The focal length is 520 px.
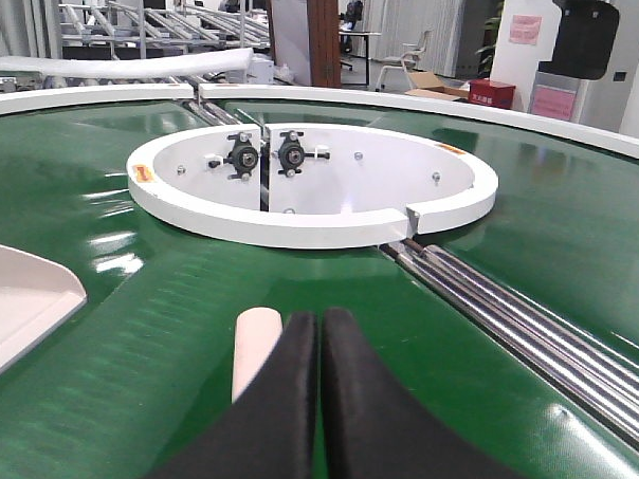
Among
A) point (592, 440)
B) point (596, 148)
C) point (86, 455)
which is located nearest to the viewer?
point (86, 455)

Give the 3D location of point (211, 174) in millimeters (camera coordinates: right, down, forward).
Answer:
(-219, -132, 1057)

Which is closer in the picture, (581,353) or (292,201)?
(581,353)

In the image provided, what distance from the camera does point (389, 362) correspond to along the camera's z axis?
489 millimetres

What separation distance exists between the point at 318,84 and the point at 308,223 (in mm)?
1491

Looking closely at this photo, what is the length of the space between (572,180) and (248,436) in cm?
112.1

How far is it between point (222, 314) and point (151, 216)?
0.269 metres

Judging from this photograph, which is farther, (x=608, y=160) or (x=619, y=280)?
(x=608, y=160)

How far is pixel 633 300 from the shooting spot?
62.7 centimetres

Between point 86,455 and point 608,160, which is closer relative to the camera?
point 86,455

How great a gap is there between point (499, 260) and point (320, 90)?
111.1cm

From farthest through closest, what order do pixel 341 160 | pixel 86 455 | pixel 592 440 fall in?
pixel 341 160 > pixel 592 440 > pixel 86 455

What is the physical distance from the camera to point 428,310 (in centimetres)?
57.4

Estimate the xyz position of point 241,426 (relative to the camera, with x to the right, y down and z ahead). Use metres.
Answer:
(-0.011, 0.026, 0.073)

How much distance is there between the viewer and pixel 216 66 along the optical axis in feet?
6.176

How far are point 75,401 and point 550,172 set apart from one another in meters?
0.988

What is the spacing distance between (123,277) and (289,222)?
0.683 feet

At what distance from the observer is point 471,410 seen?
1.438 ft

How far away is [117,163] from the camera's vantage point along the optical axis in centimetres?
94.4

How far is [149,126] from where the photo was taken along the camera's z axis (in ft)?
3.953

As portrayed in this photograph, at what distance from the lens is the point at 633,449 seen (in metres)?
0.411

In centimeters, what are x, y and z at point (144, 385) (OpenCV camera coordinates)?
(-14.5, 12.1, 44.0)

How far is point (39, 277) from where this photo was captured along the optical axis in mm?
546
